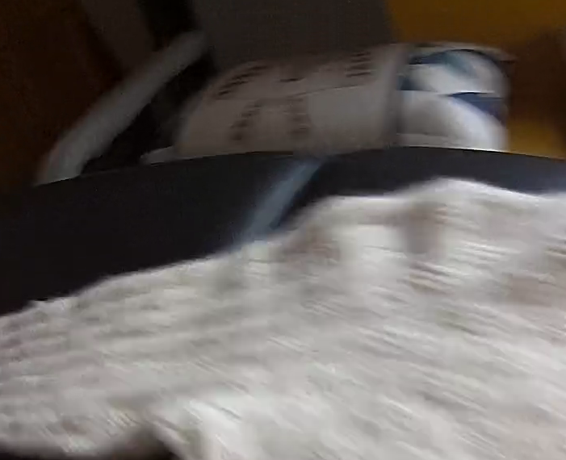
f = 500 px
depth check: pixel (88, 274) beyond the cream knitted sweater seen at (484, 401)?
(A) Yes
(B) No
A
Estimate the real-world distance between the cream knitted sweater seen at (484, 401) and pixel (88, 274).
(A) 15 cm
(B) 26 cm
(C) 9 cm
B
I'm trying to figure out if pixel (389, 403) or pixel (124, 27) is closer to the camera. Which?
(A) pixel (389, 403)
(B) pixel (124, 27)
A
